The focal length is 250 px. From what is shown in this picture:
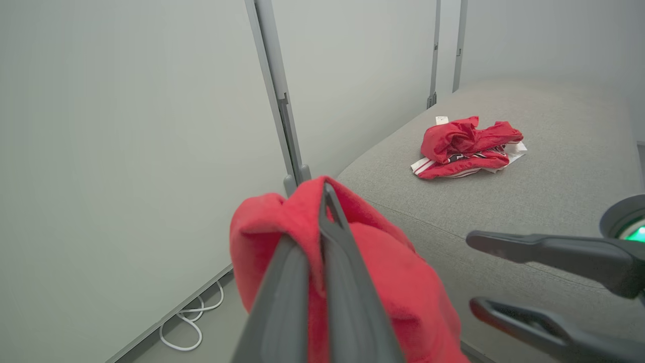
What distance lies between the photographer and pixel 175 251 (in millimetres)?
609

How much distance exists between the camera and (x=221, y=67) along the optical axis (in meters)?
0.583

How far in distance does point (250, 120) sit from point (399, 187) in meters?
0.431

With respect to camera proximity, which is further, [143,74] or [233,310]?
[233,310]

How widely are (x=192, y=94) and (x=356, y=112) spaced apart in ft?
2.074

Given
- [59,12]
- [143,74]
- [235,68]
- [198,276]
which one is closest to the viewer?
[59,12]

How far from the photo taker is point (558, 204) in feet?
1.239

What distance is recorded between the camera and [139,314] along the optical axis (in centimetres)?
57.8

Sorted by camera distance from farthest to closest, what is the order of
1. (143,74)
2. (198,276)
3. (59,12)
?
1. (198,276)
2. (143,74)
3. (59,12)

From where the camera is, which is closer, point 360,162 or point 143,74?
point 143,74

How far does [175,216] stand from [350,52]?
30.23 inches

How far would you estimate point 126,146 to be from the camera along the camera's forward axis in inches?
18.96

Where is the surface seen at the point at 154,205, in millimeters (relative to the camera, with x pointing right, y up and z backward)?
(-382, -70, -549)

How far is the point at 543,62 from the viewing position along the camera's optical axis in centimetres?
101.8

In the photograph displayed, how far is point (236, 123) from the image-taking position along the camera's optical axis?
647 millimetres

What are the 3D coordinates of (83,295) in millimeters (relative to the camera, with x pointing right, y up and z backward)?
(-500, -253, -484)

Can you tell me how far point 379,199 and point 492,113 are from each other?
471 mm

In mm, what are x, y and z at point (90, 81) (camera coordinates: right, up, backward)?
(-415, 165, -418)

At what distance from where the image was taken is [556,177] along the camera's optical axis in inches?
16.84

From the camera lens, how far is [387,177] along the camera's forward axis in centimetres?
53.0

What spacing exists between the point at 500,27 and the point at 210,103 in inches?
50.48

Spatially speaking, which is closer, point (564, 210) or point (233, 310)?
point (564, 210)

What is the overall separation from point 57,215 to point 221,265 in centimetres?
40.4
